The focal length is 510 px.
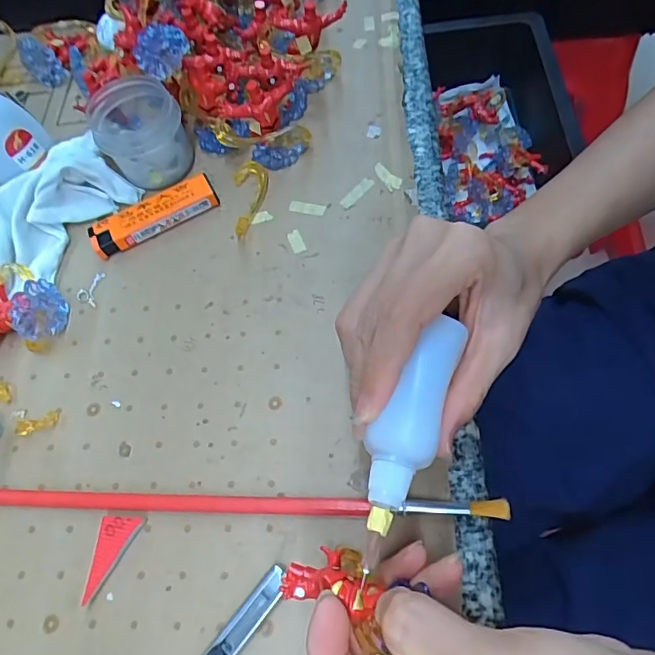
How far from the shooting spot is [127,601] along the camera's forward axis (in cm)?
23.3

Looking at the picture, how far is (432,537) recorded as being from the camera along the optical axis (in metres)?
0.231

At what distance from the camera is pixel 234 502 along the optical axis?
24.0 cm

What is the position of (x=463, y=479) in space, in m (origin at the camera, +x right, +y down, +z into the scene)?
(0.065, 0.073, 0.246)

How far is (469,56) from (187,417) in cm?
61.6

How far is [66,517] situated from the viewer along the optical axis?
25.2 centimetres

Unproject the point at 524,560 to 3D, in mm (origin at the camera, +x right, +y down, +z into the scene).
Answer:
(147, 174, 382)

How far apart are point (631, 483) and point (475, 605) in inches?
8.22

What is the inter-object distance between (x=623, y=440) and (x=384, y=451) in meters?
0.260

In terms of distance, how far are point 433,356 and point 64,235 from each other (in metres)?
0.256

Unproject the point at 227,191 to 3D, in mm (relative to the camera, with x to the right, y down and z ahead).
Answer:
(-64, -87, 331)

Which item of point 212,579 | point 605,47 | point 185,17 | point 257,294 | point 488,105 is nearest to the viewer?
point 212,579

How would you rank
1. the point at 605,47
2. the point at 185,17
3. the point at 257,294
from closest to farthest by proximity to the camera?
the point at 257,294 < the point at 185,17 < the point at 605,47

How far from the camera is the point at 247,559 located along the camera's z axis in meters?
0.234

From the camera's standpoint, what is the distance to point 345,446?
24.9cm

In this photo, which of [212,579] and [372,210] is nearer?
[212,579]

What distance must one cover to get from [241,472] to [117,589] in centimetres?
7.5

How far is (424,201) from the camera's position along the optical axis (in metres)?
0.319

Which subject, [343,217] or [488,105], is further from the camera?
[488,105]

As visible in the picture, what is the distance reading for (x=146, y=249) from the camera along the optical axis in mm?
317

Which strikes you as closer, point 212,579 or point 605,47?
point 212,579

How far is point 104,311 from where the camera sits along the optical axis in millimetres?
303

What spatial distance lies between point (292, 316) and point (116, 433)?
0.110 meters
